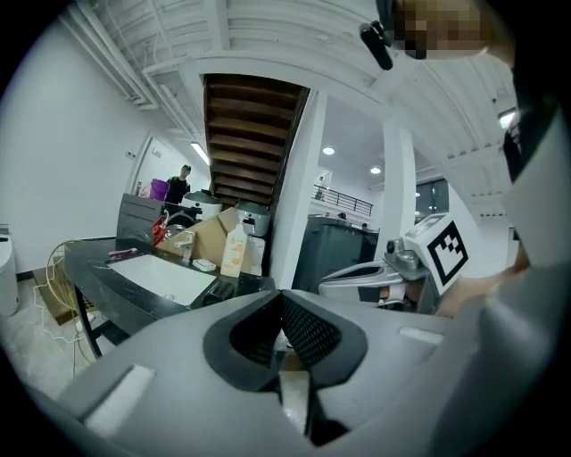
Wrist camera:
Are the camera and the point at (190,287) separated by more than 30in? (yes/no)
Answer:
no
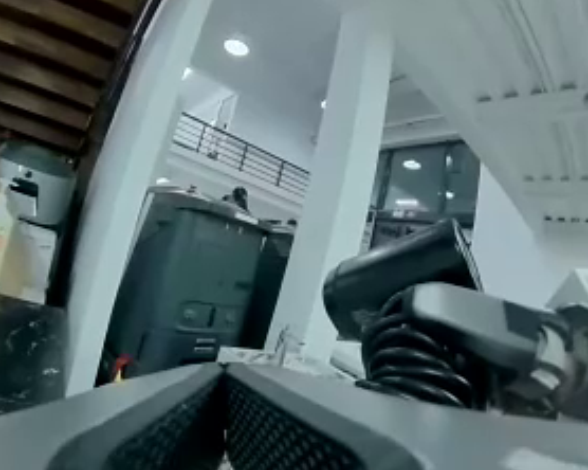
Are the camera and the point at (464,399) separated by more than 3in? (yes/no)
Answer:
yes
